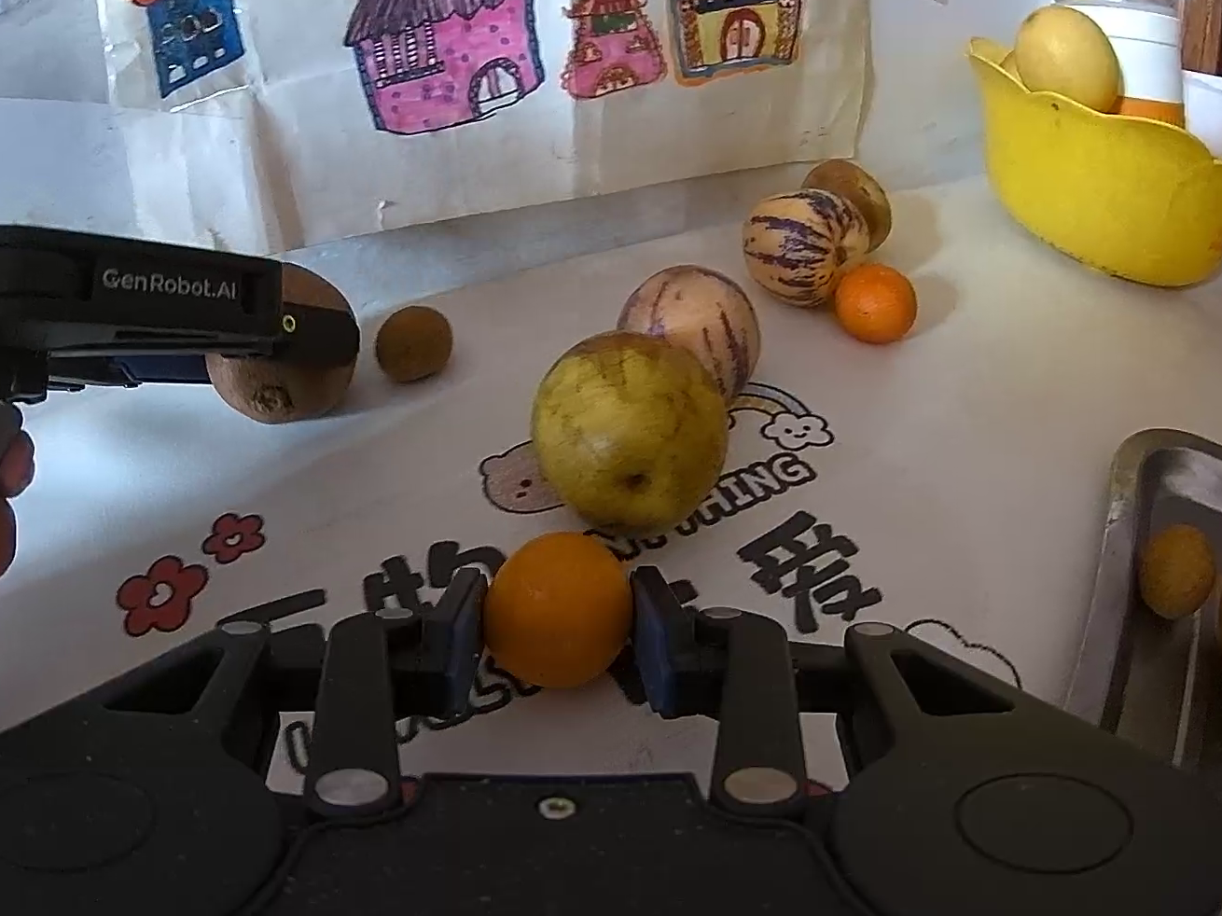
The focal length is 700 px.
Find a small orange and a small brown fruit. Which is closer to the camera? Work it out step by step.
Small orange: pixel (555, 608), depth ~ 12.4 cm
Small brown fruit: pixel (412, 345), depth ~ 24.9 cm
Comparison: 12.4 < 24.9
Closer to the camera: small orange
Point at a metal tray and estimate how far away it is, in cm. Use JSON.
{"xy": [1147, 550], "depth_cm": 14.3}
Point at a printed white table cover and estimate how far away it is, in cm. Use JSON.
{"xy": [326, 485], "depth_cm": 21.5}
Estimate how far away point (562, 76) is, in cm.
26.8
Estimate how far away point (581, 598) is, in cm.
12.5
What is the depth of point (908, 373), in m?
0.242
